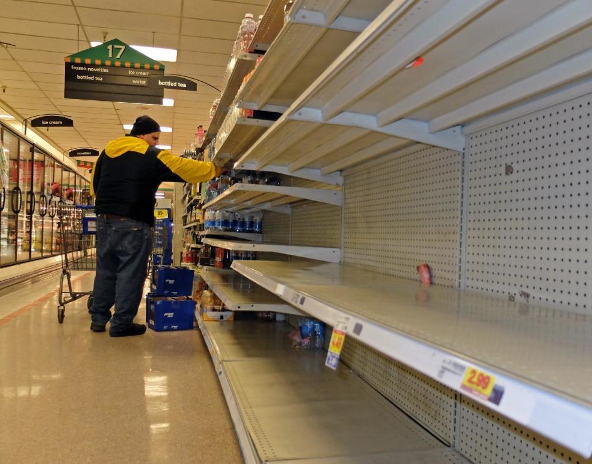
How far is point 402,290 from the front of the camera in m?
1.67

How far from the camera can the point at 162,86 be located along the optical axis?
6.00 metres

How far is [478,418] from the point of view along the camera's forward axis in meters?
1.55

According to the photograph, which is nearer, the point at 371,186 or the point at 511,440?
the point at 511,440

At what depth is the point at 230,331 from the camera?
11.4ft

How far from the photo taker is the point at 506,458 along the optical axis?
4.63 ft

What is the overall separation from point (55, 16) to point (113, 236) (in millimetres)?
3436

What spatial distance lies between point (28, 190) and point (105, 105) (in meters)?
2.50

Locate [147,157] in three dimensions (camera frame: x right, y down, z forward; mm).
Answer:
(-1286, -641, 4008)

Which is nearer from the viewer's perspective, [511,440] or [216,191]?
[511,440]

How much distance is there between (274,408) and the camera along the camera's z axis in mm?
1973

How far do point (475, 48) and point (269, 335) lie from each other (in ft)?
8.40

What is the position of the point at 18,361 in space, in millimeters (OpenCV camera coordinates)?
(-1944, 907, 3235)

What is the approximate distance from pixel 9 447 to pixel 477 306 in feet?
6.52

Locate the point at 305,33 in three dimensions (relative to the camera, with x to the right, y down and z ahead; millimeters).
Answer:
(35, -755, 1759)

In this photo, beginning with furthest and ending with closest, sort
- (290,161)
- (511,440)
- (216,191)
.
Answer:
(216,191)
(290,161)
(511,440)

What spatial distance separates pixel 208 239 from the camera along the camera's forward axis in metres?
4.38

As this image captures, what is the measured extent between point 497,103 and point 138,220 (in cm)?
333

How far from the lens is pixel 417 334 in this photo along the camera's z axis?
893 millimetres

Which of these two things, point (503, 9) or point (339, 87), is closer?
point (503, 9)

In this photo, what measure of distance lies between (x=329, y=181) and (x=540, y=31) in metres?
2.08

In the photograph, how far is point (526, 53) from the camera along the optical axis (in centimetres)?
105

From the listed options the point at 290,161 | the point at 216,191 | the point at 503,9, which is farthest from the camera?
the point at 216,191
